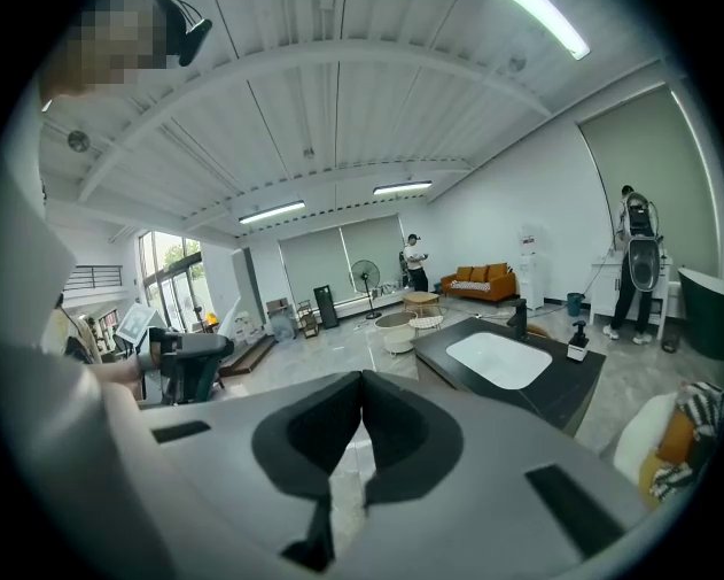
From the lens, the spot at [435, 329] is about 2.6 m away.
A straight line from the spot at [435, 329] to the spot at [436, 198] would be 3.5 m long.
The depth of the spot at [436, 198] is 4.1 m.
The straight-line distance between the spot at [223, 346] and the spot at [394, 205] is 5.1 m.
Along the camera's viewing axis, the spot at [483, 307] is 2.8 m out.
